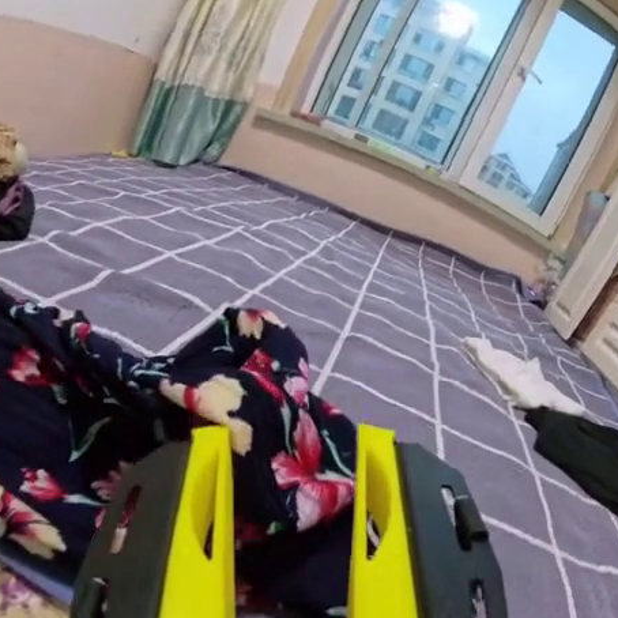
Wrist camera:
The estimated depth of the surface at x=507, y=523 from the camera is 42.0 centimeters.
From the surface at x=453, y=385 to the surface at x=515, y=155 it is 206.9 centimeters.
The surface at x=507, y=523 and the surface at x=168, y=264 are 76.3 centimeters apart.
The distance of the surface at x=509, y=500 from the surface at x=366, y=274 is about 92.9 centimeters.
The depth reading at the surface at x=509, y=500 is 46.8 centimeters.
